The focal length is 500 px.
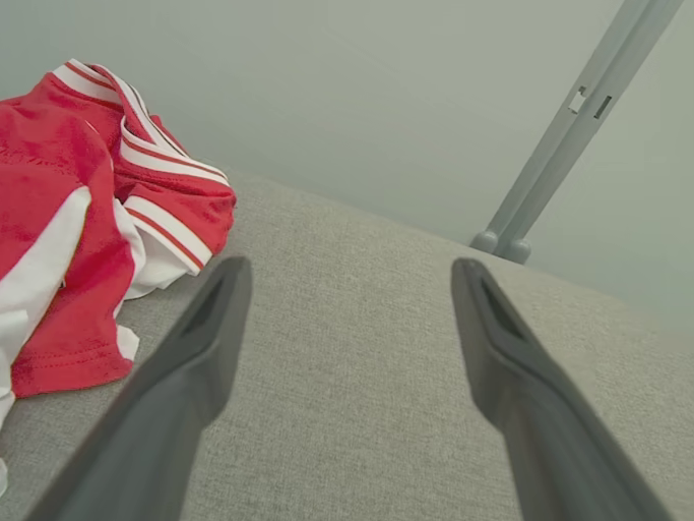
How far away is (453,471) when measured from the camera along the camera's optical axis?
0.861ft

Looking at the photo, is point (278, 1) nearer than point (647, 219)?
Yes

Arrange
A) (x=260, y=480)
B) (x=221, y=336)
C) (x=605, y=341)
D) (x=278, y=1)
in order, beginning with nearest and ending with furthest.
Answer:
(x=221, y=336) → (x=260, y=480) → (x=605, y=341) → (x=278, y=1)

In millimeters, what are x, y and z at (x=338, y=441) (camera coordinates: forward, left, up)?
(253, 4, -91)

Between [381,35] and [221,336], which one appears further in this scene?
[381,35]

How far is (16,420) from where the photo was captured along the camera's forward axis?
0.207 m

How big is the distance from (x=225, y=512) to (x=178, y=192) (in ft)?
0.562

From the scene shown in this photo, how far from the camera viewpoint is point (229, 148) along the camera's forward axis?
2.334 ft

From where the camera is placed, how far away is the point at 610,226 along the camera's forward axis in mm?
772

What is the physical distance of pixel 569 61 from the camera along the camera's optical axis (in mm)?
633

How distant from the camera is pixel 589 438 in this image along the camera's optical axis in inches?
2.74

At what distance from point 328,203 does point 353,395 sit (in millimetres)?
206

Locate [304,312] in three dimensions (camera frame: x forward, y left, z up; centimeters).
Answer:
(31.2, 2.7, -3.3)

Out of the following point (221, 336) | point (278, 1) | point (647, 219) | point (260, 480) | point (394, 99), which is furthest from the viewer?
point (647, 219)

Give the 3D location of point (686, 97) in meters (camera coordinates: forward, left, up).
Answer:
(0.656, -0.455, 0.219)

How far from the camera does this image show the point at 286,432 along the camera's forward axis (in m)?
0.247

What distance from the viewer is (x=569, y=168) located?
71.9 centimetres

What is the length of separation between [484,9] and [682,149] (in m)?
0.354

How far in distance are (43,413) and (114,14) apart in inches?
22.61

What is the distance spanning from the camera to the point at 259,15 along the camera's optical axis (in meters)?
0.609

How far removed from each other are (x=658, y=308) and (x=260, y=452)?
84.9 centimetres

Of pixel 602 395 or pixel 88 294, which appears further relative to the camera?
pixel 602 395

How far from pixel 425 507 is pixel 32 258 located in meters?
0.221
